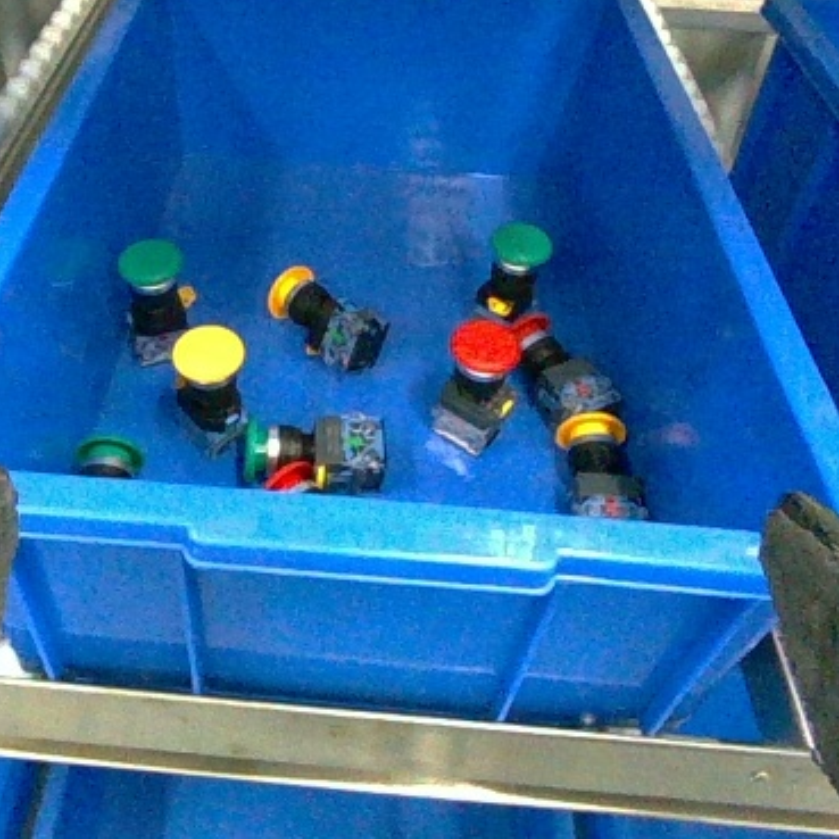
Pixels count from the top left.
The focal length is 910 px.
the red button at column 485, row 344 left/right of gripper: Right.
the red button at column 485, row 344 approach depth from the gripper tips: 36.1 cm.
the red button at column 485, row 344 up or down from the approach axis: Down.
